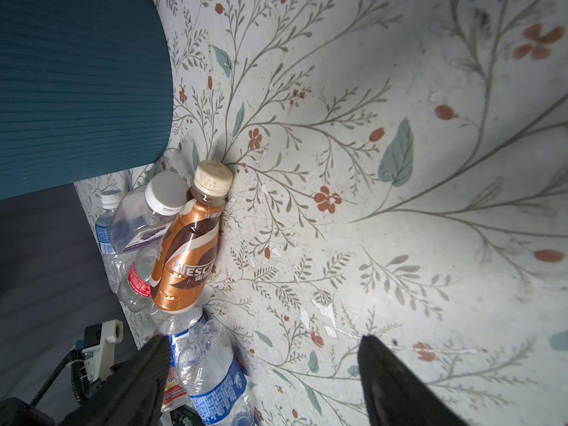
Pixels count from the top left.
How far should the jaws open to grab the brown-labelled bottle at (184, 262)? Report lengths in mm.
In reality, the brown-labelled bottle at (184, 262) is 48 millimetres wide.

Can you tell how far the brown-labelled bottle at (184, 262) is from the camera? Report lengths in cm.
The brown-labelled bottle at (184, 262) is at a depth of 23.2 centimetres.

